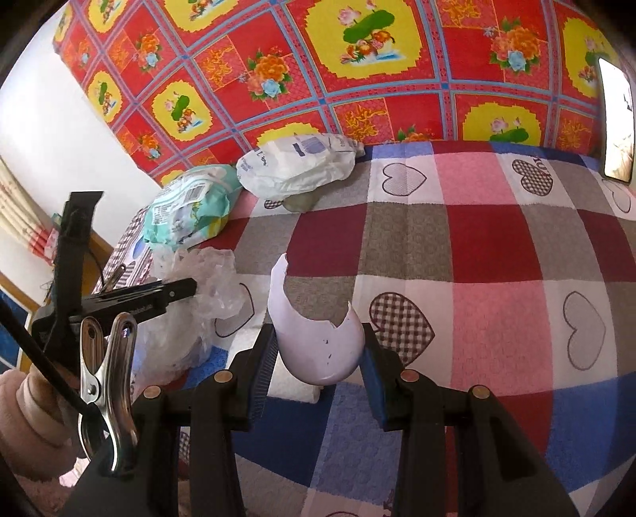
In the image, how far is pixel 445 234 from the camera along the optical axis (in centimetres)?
17.8

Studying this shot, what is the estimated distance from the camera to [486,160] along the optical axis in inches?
7.84

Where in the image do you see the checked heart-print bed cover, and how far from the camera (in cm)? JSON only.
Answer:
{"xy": [496, 254], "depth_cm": 15.1}

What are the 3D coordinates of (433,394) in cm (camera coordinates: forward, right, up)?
(6.4, 3.6, -4.0)

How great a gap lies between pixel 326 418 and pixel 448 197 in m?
0.206

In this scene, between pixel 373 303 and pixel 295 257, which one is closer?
pixel 373 303

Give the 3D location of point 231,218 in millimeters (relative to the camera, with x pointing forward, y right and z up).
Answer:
(310, -116, 65)

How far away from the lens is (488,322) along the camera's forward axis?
0.428ft

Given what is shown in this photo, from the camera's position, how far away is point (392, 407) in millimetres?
64

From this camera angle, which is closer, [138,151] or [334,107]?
[334,107]

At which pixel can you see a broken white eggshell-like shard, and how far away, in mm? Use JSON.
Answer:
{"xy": [313, 341], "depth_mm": 112}

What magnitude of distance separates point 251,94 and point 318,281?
26.1 cm

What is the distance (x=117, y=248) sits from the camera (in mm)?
498

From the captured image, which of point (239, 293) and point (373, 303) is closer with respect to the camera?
point (373, 303)

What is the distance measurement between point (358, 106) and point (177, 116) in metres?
0.288

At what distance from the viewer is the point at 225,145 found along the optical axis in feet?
1.138

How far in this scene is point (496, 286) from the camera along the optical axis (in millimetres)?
139

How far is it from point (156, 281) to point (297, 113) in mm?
259

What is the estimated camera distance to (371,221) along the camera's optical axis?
0.702ft
